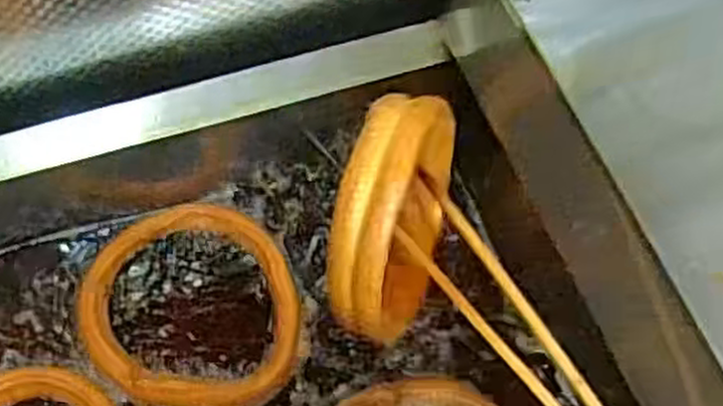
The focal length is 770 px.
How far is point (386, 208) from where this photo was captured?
0.586m

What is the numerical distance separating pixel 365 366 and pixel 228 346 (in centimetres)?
12.0

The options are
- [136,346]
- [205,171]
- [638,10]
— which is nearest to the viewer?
[136,346]

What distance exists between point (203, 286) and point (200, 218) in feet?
0.220

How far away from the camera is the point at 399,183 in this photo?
23.07 inches

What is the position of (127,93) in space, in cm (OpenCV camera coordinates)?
(-20.8, -9.9, 67.6)

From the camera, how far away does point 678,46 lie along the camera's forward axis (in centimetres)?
94.9

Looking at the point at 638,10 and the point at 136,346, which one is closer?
the point at 136,346

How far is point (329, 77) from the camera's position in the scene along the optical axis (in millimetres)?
698

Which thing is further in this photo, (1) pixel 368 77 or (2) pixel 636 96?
(2) pixel 636 96

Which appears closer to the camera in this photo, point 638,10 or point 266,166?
point 266,166

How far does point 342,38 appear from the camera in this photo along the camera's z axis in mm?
725

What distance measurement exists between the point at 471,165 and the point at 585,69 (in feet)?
0.758

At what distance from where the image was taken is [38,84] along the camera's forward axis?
0.620m

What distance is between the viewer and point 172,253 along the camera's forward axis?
0.690 m

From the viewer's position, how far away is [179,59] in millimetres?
678

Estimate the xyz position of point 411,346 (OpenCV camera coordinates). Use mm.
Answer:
(41, 126, 689)

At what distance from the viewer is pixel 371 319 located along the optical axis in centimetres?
60.4

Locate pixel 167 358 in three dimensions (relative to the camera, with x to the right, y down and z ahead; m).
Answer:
(-0.167, 0.134, 0.645)

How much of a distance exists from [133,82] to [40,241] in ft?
0.563

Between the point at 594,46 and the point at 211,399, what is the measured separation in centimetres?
56.1

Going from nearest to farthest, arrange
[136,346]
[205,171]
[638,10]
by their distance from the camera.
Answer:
[136,346] → [205,171] → [638,10]

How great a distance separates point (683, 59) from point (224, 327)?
0.609 meters
